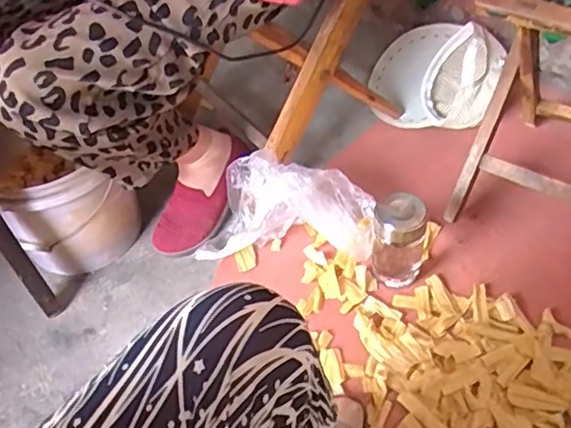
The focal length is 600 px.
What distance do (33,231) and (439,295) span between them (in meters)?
0.616

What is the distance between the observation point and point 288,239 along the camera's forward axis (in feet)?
3.312

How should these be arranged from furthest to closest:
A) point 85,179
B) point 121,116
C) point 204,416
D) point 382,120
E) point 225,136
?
1. point 382,120
2. point 225,136
3. point 85,179
4. point 121,116
5. point 204,416

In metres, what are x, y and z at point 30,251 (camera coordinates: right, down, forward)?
(-0.392, 0.057, 0.926)

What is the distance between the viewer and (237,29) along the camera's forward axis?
759mm

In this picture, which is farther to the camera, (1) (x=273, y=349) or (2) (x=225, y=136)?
(2) (x=225, y=136)

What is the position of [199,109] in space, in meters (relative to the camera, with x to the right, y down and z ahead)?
(-0.178, -0.215, 1.239)

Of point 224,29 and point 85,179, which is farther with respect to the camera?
point 85,179

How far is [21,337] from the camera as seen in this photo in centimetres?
92.5

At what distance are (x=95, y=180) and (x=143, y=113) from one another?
15.9 centimetres

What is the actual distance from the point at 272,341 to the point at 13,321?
70.3 cm

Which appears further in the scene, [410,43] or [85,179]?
[410,43]

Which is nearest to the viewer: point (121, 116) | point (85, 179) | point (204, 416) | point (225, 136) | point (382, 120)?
point (204, 416)

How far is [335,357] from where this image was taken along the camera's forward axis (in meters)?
0.867

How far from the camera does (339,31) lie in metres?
0.929

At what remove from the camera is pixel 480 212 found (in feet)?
3.377

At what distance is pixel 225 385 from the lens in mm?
355

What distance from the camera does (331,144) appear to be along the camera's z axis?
3.902 ft

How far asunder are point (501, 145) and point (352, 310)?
48.1 centimetres

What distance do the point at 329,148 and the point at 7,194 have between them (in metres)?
0.600

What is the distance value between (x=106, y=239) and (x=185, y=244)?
127 millimetres

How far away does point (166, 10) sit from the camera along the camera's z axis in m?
0.700

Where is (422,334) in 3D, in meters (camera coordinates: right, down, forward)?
(0.201, 0.175, 0.880)
